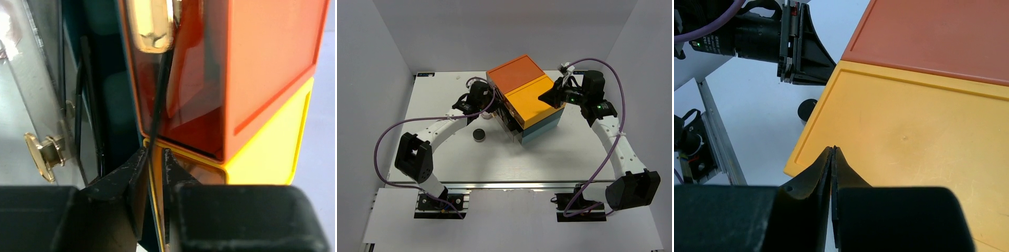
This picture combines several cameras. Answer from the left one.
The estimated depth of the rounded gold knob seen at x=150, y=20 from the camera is ten centimetres.
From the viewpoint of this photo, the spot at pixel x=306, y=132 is sixty-two centimetres away.
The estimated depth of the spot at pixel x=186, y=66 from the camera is eleven centimetres.
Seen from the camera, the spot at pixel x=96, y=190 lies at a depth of seven centimetres.
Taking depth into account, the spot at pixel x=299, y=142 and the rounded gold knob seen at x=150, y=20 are twenty-eight centimetres apart.
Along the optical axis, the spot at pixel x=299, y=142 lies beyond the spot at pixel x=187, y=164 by sixteen centimetres.
